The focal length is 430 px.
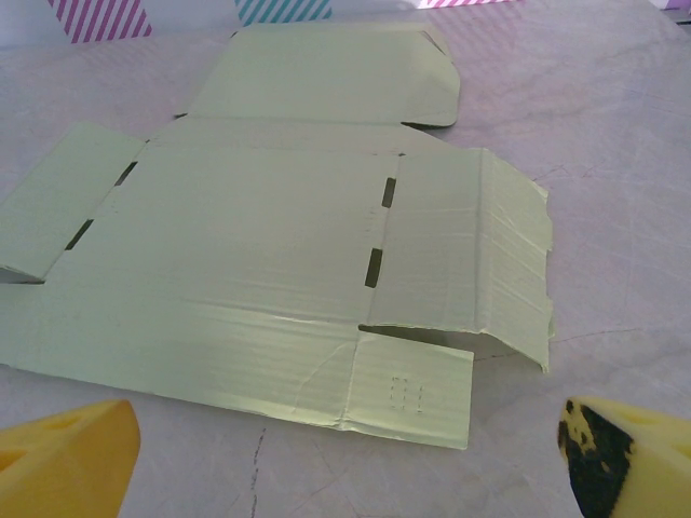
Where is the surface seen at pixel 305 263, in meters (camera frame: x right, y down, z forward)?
(-0.015, 0.001, 0.177)

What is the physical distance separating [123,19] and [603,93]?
16.49 inches

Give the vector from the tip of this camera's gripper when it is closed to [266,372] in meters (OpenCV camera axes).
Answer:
(-0.029, 0.007, 0.066)

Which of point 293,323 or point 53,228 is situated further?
point 53,228

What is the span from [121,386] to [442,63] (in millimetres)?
270

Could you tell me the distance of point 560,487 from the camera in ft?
0.456

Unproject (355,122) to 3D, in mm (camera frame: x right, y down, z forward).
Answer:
(9, -81, 249)

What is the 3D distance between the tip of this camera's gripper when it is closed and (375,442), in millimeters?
69

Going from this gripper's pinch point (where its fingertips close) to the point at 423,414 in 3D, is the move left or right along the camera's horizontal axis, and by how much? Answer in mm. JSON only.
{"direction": "right", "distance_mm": 28}

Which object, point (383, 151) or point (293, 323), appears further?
point (383, 151)

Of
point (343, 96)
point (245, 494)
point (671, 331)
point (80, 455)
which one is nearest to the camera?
point (80, 455)

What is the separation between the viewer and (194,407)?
0.168m

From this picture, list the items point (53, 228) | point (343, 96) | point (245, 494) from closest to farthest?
point (245, 494)
point (53, 228)
point (343, 96)

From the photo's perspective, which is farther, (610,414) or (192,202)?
(192,202)

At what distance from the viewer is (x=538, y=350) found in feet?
0.502

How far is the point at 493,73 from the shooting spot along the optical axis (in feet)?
0.998

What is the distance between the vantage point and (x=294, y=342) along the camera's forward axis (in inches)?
6.37

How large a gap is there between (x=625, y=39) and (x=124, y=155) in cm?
36.4

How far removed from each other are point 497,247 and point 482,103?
0.510 feet

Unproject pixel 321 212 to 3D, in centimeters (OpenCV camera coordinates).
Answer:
(-0.9, -2.2, 19.5)

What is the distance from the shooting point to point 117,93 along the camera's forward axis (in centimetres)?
33.6

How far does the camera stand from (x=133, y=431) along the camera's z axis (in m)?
0.092

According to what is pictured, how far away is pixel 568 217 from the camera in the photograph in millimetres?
213

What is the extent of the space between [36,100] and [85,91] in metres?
0.040

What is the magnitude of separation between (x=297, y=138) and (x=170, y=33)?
0.860 ft

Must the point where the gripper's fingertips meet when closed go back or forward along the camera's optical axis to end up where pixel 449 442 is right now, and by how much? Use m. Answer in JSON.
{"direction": "forward", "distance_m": 0.053}

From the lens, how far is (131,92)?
335 mm
